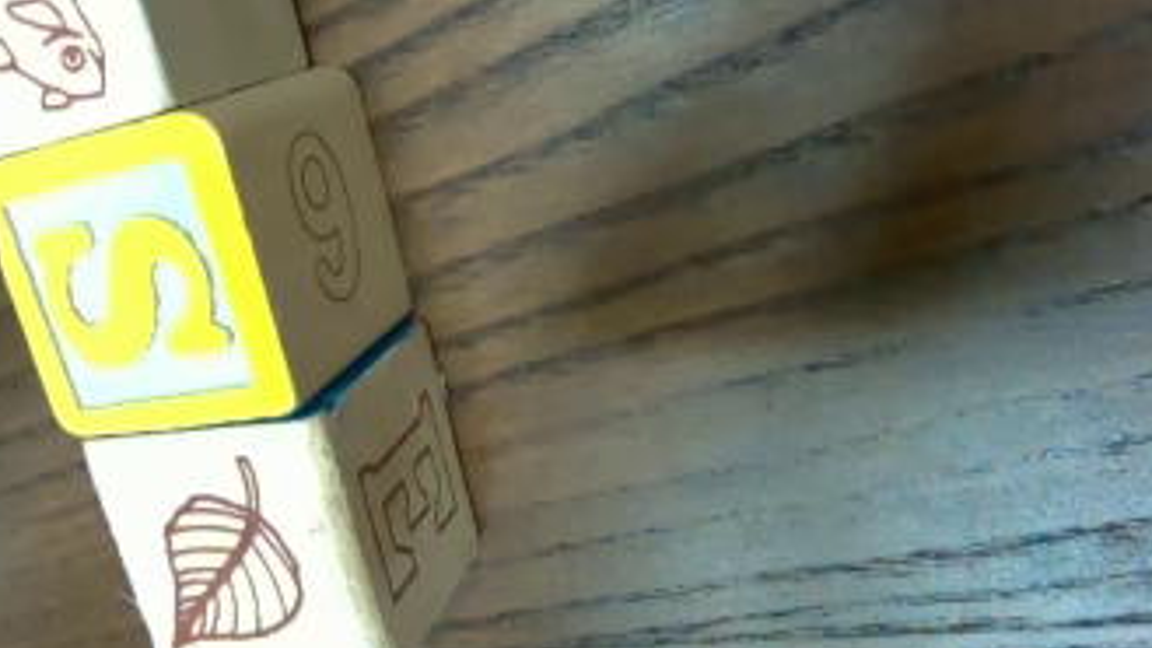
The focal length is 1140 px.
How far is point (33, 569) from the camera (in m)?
0.18
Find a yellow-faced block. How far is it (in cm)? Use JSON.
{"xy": [194, 225], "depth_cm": 10.6}
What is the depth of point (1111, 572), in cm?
11.9
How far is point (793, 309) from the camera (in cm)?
12.1
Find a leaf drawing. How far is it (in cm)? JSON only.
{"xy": [239, 597], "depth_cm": 12.1}
